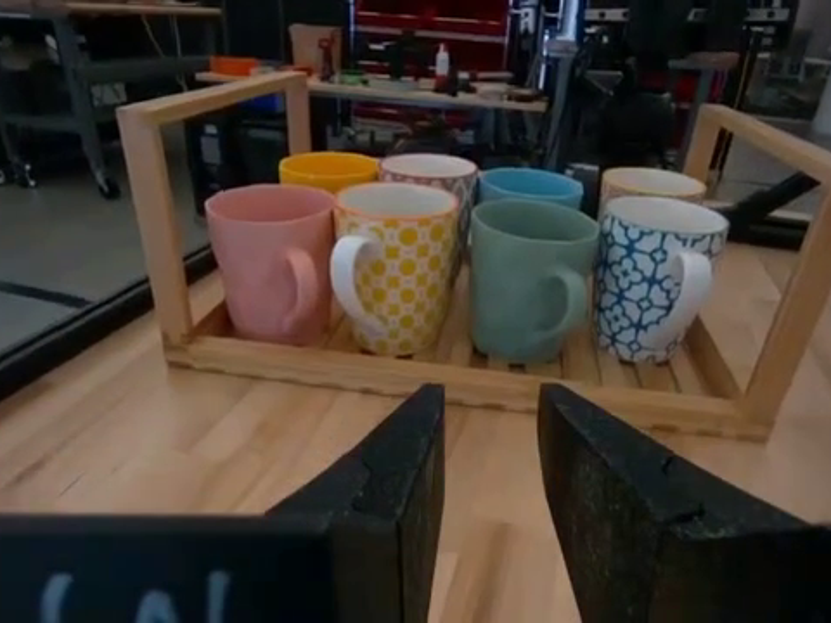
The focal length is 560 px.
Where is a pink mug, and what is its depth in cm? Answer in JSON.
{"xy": [264, 260], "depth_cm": 35.8}
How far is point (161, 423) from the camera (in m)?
0.329
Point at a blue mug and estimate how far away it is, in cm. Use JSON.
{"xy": [530, 180], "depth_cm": 49.9}
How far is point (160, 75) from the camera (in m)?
3.530
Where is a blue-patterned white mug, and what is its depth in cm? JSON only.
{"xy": [651, 279], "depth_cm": 37.4}
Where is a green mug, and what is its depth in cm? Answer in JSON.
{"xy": [530, 279], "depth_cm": 35.5}
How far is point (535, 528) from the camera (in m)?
0.280
